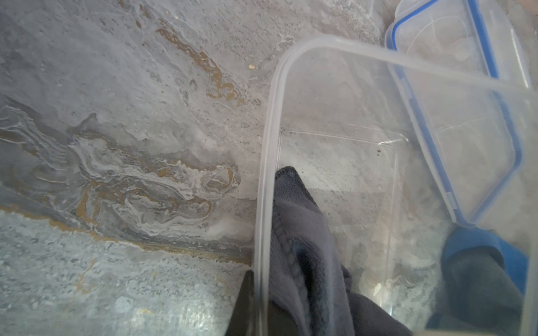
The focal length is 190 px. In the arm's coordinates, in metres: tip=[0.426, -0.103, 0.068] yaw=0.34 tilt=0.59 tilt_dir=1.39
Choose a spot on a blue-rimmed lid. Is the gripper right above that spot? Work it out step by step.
Blue-rimmed lid: pixel (469, 139)
Spot straight below the gripper: (242, 244)
Offset right in the picture: about 0.280 m
Offset up in the picture: about 0.092 m
Picture right, in the arm's axes = (cos(yaw), sin(yaw)) = (cos(0.34), sin(0.34)) = (0.943, 0.333)
Picture up, in the arm's axes = (-sin(yaw), cos(yaw)) = (-0.333, 0.943)
Move = offset right * picture right + offset up * picture up = 0.280 * (0.943, 0.333) + 0.092 * (-0.333, 0.943) = (0.233, 0.180) m
Goal = tip + move = (0.426, -0.103) + (0.233, 0.180) = (0.659, 0.077) m
Distance to move = sqrt(0.233^2 + 0.180^2) = 0.294 m
Lined up (within 0.02 m)? 0.294 >= 0.02, so no
